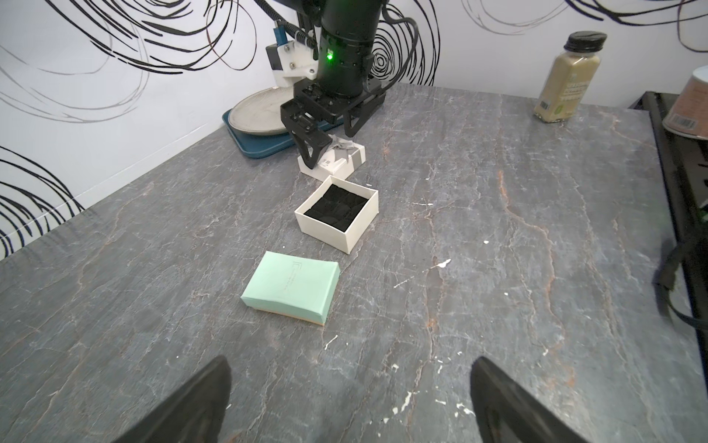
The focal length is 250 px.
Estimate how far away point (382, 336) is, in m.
0.220
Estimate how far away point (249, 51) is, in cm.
57.7
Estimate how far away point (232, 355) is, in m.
0.224
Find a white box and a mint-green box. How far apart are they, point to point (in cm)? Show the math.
White box: at (325, 233), depth ≈ 28.5 cm
Mint-green box: at (291, 287), depth ≈ 22.9 cm
Difference in the image plane ≈ 5.1 cm
Depth difference = 28.5 − 22.9 = 5.6 cm
Total distance = √(difference in the image plane² + depth difference²) = √(5.1² + 5.6²) = 7.6 cm
